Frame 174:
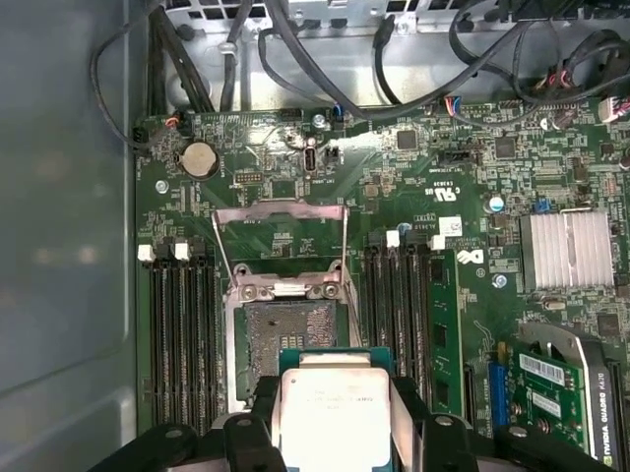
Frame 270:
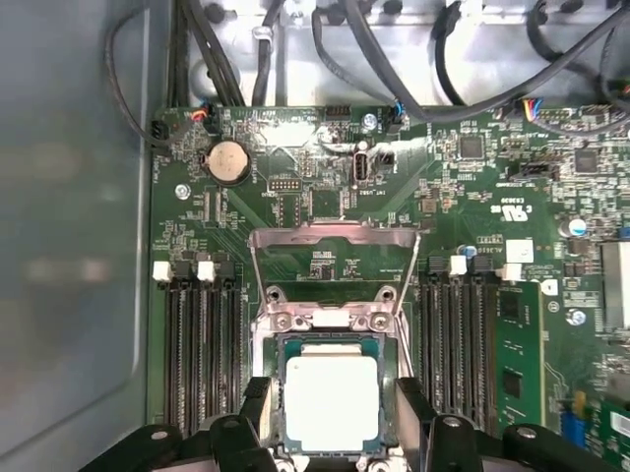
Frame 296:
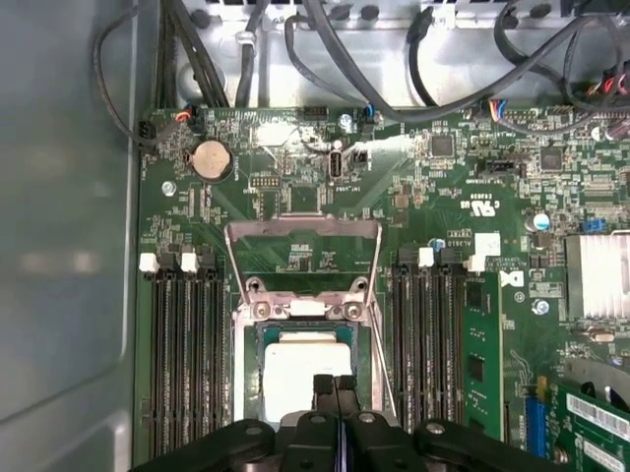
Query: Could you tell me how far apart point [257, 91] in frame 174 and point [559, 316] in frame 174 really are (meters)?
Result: 0.227 m.
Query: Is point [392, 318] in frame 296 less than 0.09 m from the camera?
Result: Nope.
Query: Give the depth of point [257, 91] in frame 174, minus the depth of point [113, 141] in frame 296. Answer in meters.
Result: 0.061 m.
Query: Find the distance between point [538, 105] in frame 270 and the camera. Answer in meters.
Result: 0.181 m.
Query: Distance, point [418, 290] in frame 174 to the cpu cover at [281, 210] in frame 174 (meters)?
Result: 0.091 m.
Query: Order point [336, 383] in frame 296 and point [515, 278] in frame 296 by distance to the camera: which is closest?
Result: Point [336, 383] in frame 296.
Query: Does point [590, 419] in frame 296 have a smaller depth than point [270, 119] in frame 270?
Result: Yep.
